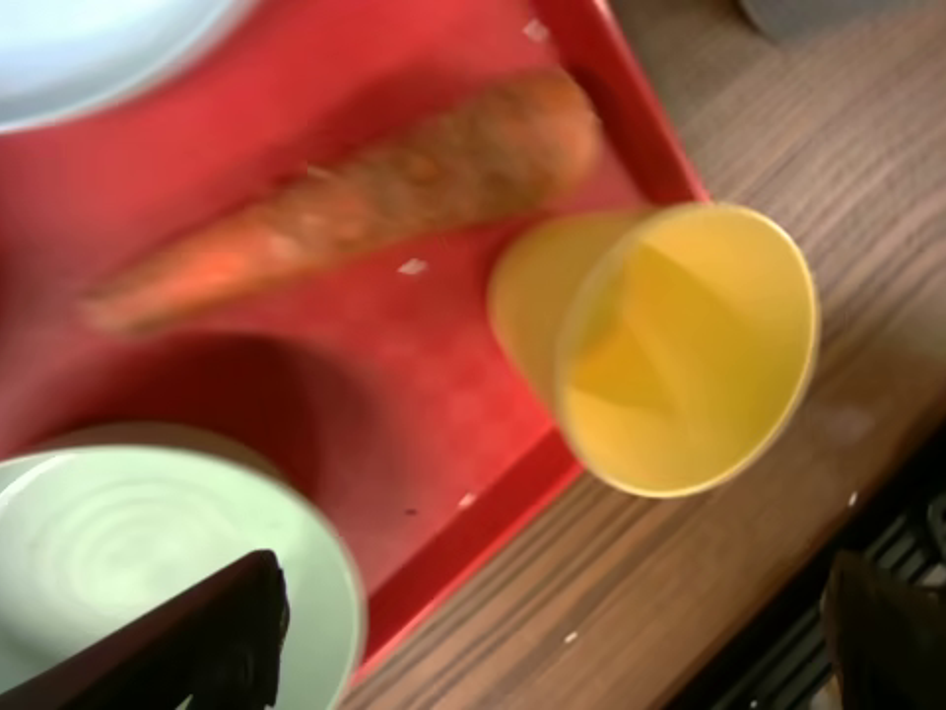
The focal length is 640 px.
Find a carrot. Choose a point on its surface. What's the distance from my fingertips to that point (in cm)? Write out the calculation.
Where the fingertips would meet: at (553, 583), depth ≈ 9.5 cm
Carrot: at (495, 156), depth ≈ 17.4 cm
Ahead = object depth − fingertip depth = 17.4 − 9.5 = 7.9 cm
Right of the fingertips ≈ -1.7 cm
Down from the fingertips ≈ -8.8 cm
Distance = √(ahead² + right² + down²) = √(7.9² + (-1.7)² + (-8.8)²) = 11.9 cm
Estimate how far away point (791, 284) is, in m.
0.168
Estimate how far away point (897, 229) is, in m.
0.294
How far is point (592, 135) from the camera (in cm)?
18.4
